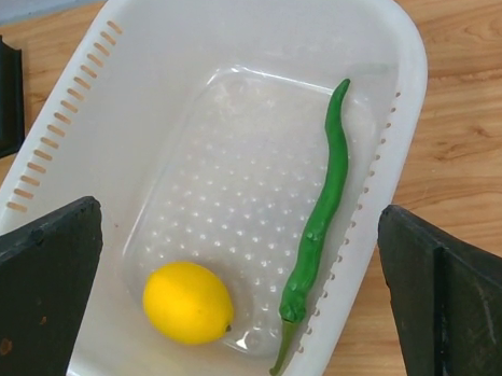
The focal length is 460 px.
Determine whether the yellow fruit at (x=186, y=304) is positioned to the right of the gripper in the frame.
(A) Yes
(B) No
(B)
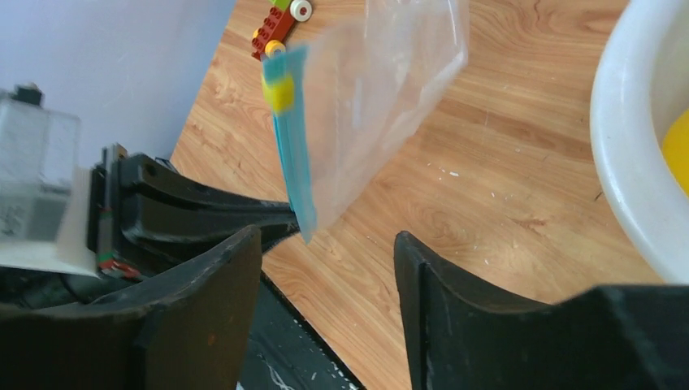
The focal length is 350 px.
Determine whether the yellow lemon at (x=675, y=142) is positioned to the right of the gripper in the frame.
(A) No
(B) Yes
(B)
